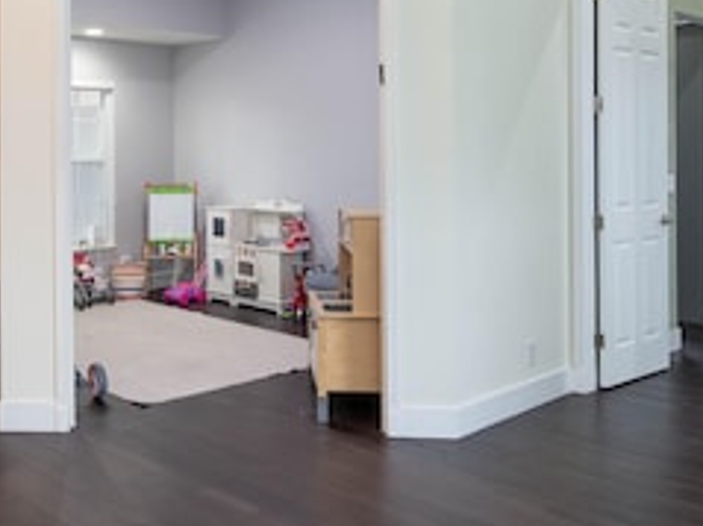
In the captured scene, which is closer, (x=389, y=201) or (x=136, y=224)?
(x=389, y=201)

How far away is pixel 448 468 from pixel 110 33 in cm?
528

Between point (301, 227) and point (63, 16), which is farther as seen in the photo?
point (301, 227)

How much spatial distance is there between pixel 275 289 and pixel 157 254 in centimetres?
150

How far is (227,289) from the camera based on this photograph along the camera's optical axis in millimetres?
7946

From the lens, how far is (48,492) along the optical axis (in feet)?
11.7

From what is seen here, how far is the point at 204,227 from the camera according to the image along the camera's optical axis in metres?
8.57

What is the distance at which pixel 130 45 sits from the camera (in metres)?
8.43

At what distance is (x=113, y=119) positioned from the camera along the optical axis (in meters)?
8.36

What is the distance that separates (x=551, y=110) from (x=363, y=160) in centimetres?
261

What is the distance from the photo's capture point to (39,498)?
3.50 metres

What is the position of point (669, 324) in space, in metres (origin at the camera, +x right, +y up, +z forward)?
(1.88, -0.34, 6.04)

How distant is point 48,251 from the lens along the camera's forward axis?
415 centimetres

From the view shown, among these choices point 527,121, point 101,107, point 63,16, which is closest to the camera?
point 63,16

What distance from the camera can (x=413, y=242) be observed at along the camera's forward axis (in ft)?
14.3

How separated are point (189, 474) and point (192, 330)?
295 cm

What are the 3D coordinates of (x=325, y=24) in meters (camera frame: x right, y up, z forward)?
(-0.24, 2.02, 7.57)

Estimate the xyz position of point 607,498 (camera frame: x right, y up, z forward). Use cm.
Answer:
(95, -89, 387)

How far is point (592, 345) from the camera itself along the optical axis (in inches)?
211

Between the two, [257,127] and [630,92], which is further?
[257,127]

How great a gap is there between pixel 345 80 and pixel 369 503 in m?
4.52

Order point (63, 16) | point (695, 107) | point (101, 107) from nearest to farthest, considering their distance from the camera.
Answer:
point (63, 16) → point (695, 107) → point (101, 107)

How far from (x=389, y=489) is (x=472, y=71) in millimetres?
1938
